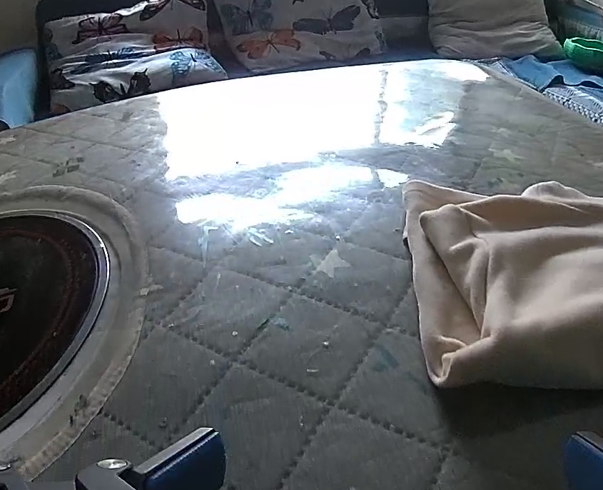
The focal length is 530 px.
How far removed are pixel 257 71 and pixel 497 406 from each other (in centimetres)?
177.4

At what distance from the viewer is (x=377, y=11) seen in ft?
6.675

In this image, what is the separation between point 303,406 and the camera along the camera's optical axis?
226 mm

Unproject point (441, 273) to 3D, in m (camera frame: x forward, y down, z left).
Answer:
(0.277, 0.015, -0.075)

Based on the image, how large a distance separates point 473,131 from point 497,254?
232mm

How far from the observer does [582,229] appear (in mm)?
296

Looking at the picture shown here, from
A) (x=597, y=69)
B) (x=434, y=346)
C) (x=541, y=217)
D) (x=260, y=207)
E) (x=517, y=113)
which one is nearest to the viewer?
(x=434, y=346)

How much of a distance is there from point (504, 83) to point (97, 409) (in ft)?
1.904

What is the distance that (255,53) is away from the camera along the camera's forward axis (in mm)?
1855

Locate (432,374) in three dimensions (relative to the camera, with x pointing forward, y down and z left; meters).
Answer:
(0.225, 0.057, -0.058)

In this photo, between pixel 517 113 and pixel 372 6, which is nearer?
pixel 517 113

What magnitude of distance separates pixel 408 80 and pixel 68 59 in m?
1.491

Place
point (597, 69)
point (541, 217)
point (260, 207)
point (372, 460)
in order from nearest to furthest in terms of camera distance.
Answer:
point (372, 460), point (541, 217), point (260, 207), point (597, 69)

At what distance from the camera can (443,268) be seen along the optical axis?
0.925ft

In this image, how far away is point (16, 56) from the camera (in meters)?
1.592

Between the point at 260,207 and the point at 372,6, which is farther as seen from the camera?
the point at 372,6

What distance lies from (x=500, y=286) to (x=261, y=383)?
4.93 inches

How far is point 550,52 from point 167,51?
1513mm

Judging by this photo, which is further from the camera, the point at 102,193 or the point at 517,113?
the point at 517,113

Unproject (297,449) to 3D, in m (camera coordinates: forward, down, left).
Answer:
(0.207, 0.083, 0.003)

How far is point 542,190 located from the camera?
1.139 ft

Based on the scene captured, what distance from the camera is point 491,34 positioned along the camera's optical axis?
199.6 centimetres

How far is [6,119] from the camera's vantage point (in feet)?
3.998
